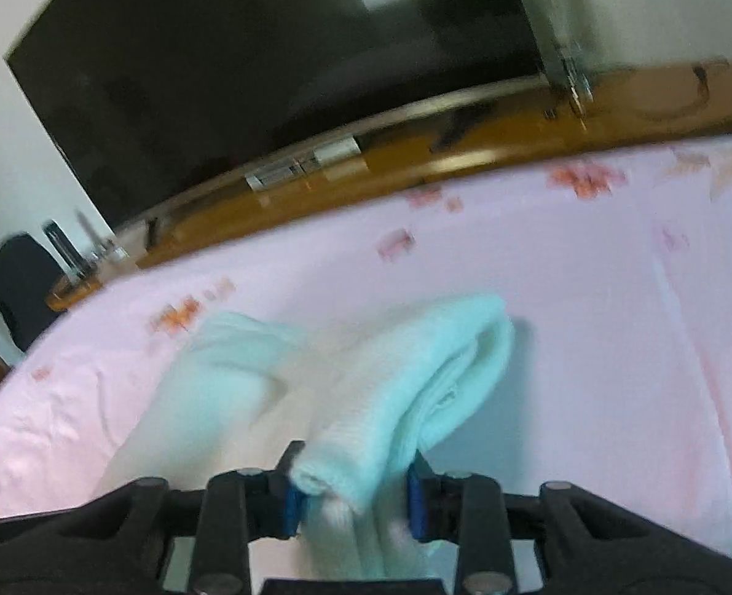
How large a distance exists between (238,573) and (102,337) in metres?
0.53

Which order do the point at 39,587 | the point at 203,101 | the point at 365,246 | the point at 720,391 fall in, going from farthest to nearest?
the point at 203,101 → the point at 365,246 → the point at 720,391 → the point at 39,587

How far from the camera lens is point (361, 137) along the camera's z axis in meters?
0.91

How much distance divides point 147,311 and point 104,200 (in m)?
0.87

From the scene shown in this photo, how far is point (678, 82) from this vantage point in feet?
2.24

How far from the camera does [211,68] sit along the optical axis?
840 mm

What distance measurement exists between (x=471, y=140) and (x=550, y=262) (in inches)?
20.83

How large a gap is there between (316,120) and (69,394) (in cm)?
68.9

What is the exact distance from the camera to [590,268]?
0.876 feet

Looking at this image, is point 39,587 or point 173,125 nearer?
point 39,587

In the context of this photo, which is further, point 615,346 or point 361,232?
point 361,232

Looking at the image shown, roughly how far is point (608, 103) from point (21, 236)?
2.31m

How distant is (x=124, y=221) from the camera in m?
1.18

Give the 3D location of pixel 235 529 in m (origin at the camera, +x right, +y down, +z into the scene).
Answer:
(-0.022, 0.039, 0.068)

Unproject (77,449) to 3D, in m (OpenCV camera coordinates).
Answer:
(-0.254, 0.127, 0.330)

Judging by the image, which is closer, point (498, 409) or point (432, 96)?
point (498, 409)

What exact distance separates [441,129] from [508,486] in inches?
30.07

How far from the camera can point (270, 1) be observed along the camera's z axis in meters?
0.72

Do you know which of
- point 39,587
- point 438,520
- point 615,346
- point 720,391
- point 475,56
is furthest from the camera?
point 475,56

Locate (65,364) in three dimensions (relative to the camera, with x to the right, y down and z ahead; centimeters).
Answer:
(-37.6, 7.4, 48.3)

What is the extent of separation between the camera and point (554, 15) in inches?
28.49

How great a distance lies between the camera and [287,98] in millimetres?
857

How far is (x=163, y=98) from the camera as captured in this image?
2.974 feet
